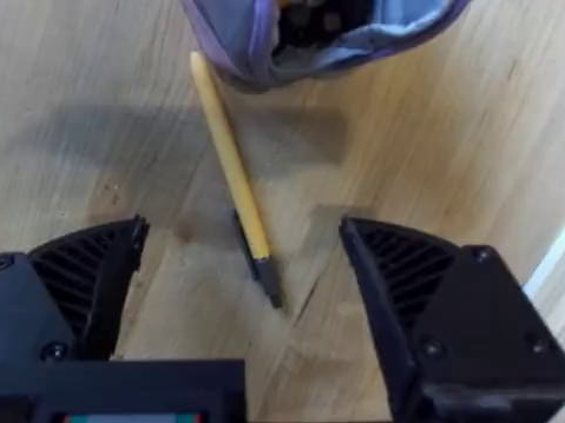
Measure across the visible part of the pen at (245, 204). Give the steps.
True size ≈ 14.6 cm
Edge pixels: (198, 52), (277, 308)
Apparent size = √((277 − 198)² + (308 − 52)²) = 268 px
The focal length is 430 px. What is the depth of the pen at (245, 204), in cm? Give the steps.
Depth = focal length × true size / apparent size = 430 × 14.6 / 268 = 23.4 cm
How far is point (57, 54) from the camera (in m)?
0.21
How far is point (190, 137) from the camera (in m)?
0.22
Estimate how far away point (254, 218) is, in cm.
23.6
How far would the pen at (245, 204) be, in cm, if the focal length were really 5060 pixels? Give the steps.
Depth = focal length × true size / apparent size = 5060 × 14.6 / 268 = 275.7 cm
